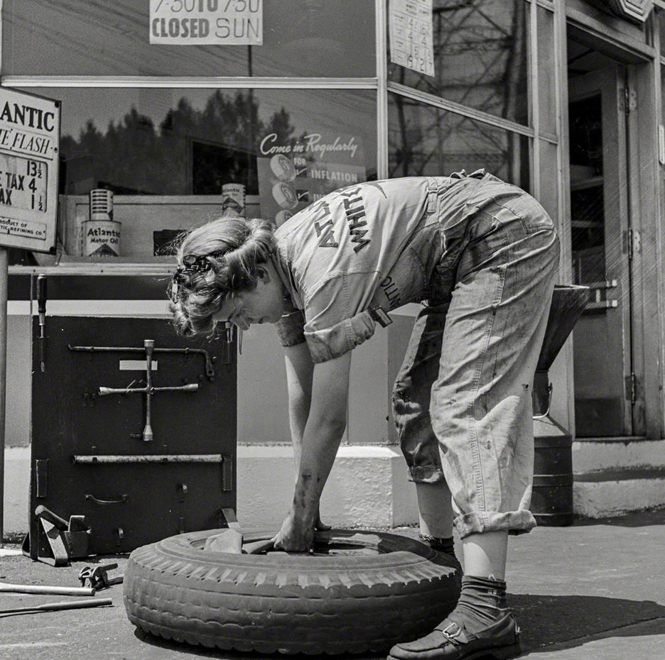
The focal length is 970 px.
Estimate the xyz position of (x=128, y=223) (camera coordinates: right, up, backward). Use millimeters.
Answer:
(-1211, 632, -5769)

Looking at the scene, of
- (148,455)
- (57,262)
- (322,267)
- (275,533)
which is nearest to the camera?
(322,267)

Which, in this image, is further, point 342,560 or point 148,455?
point 148,455

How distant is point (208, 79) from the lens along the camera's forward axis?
19.3 feet

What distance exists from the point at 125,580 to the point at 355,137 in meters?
3.71

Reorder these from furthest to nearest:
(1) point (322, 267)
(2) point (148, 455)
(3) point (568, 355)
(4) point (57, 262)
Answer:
(3) point (568, 355), (4) point (57, 262), (2) point (148, 455), (1) point (322, 267)

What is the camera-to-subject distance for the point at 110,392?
4.59 meters

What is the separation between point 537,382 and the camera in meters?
5.87

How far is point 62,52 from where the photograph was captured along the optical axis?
572cm

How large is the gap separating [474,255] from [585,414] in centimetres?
593

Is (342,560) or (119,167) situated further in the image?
(119,167)

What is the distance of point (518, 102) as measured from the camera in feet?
23.5

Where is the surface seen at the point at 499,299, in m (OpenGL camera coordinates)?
(0.49, 0.09, -2.85)

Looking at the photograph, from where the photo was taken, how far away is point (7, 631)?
3.10 m

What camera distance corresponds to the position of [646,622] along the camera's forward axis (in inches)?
126

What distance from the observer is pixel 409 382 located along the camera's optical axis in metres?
3.30

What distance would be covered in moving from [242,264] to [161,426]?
208 centimetres

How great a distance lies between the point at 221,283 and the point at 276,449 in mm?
3016

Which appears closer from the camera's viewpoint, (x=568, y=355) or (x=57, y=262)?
(x=57, y=262)

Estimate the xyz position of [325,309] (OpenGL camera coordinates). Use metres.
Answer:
(-0.02, 0.06, -2.66)

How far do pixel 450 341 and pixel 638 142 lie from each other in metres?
6.25

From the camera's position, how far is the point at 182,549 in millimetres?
2922

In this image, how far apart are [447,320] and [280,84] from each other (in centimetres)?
346
